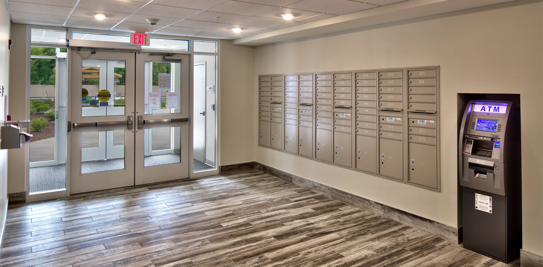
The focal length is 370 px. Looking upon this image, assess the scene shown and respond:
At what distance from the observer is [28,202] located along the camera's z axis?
191 inches

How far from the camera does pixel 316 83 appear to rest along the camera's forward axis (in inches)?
210

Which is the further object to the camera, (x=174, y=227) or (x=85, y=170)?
(x=85, y=170)

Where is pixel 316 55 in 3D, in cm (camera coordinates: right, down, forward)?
(65, -113, 532)

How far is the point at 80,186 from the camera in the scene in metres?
5.28

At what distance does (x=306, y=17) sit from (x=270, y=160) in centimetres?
287

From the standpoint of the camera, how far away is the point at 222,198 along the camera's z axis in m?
5.12

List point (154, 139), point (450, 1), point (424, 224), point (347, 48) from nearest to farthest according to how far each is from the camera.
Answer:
point (450, 1) < point (424, 224) < point (347, 48) < point (154, 139)

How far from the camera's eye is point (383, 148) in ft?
14.3

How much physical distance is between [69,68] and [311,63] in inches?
135

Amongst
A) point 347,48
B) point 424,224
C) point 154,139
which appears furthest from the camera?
point 154,139

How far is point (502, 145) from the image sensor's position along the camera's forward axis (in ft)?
10.1

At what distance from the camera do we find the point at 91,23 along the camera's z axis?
4777 millimetres

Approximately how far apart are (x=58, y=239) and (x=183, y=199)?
5.47 feet

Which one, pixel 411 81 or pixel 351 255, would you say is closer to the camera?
pixel 351 255

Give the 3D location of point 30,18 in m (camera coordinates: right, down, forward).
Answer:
(-2.90, -1.38, 4.41)

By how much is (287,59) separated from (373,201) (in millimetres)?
2643

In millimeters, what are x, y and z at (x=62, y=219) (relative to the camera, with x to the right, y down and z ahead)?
(-2415, 992, 4246)

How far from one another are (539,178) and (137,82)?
202 inches

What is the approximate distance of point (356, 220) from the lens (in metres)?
4.28

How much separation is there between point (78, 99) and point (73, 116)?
0.25 metres

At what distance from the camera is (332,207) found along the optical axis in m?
4.76

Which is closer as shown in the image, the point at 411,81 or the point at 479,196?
the point at 479,196
